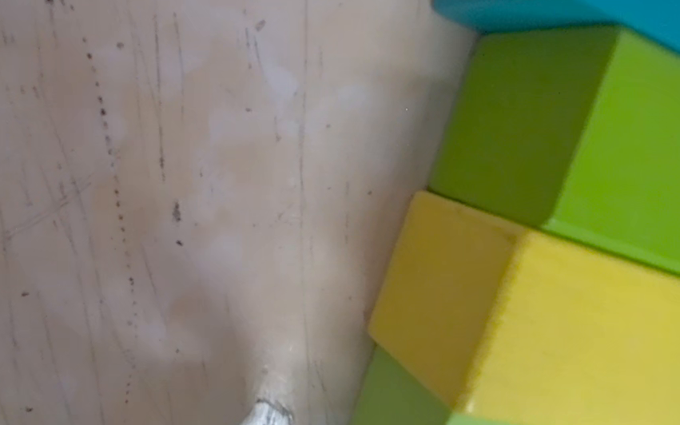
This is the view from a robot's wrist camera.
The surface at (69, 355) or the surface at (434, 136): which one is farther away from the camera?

surface at (434, 136)

